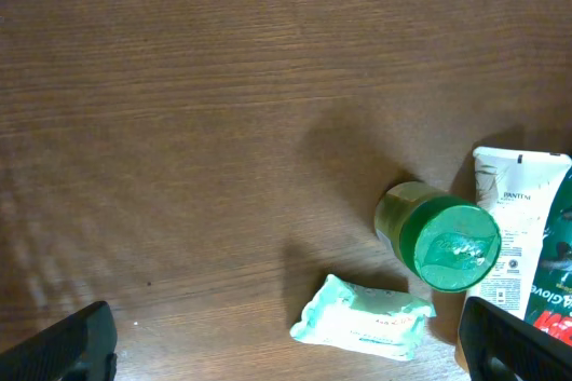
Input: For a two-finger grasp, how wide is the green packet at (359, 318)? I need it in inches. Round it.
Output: 2
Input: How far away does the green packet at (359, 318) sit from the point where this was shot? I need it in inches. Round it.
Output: 12
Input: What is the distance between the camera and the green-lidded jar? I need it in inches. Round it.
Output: 9
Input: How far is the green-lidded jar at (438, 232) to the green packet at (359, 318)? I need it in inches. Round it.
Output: 4
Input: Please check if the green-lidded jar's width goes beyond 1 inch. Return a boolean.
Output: true
